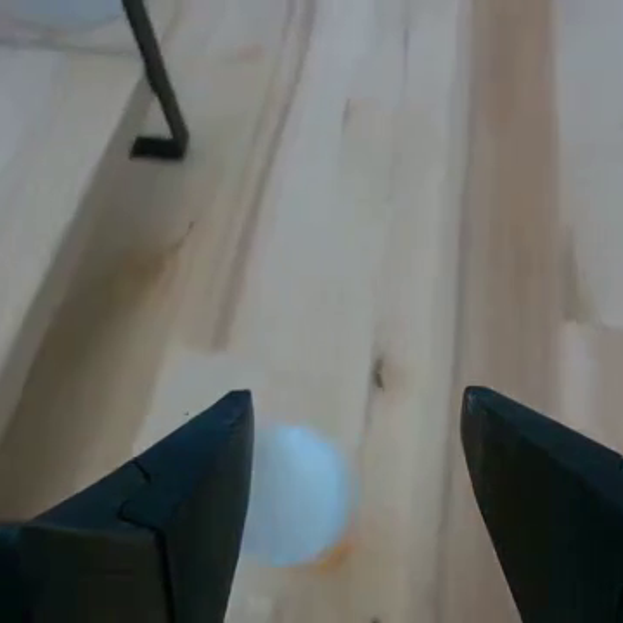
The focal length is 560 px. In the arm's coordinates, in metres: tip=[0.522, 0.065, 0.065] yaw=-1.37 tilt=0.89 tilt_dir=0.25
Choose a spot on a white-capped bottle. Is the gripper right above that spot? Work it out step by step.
White-capped bottle: at (298, 494)
Going straight down, the gripper lands at: (353, 497)
Gap right in the picture: about -0.017 m
Gap up in the picture: about 0.001 m
Picture right, in the arm's axes = (cos(yaw), sin(yaw)) = (cos(-1.37), sin(-1.37)) = (0.199, -0.980)
Picture up, in the arm's axes = (-sin(yaw), cos(yaw)) = (0.980, 0.199)
Move = gap right * picture right + gap up * picture up = -0.017 * (0.199, -0.980) + 0.001 * (0.980, 0.199) = (-0.002, 0.017) m
Target = tip + move = (0.522, 0.065) + (-0.002, 0.017) = (0.520, 0.082) m
Length of the move = sqrt((-0.002)^2 + 0.017^2) = 0.017 m
Lined up (within 0.02 m)? 0.017 < 0.02, so yes
